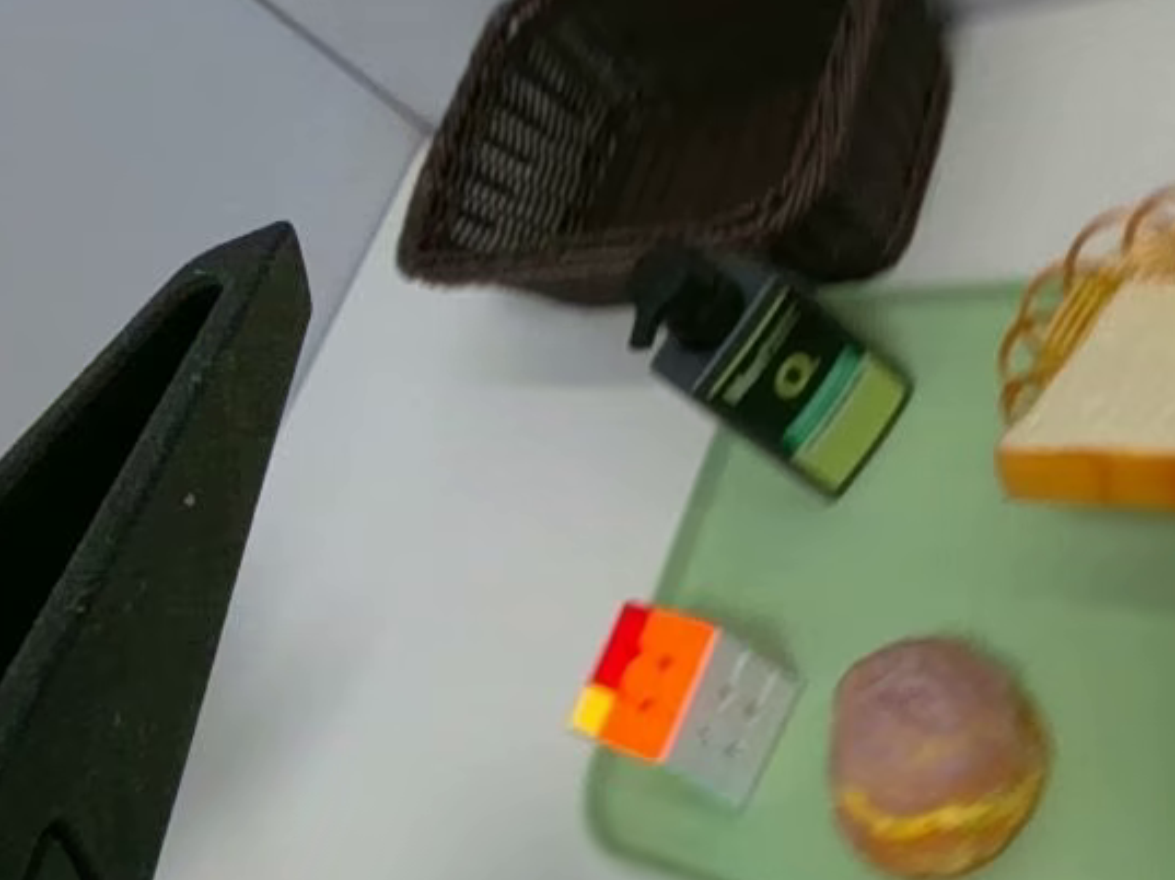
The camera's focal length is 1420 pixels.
Q1. For a grab at the centre of this view, which way should the robot correct to get the round brown bun, left or right?
A1. right

Q2. Starting a slow upward pan at the bottom of the picture, which would a viewer see before the other: the dark bottle at (766, 360) or the round brown bun?
A2. the round brown bun

